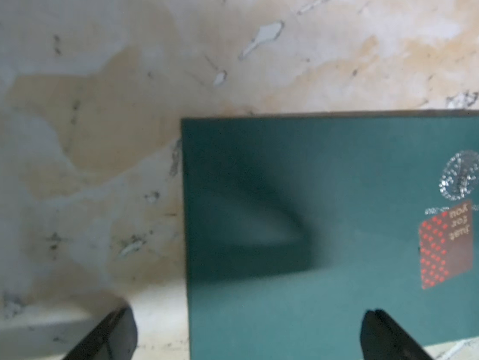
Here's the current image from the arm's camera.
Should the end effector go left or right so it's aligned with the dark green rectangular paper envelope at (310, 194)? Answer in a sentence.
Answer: Compared with the jaws, the dark green rectangular paper envelope is off to the right.
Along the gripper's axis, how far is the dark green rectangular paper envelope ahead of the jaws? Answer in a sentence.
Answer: The dark green rectangular paper envelope lies ahead of the gripper tips, along the gripper axis, by 0.8 inches.
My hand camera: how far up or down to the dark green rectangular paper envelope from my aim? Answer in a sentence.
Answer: Relative to where the jaws point in the wrist view, the dark green rectangular paper envelope is 1.3 inches up.
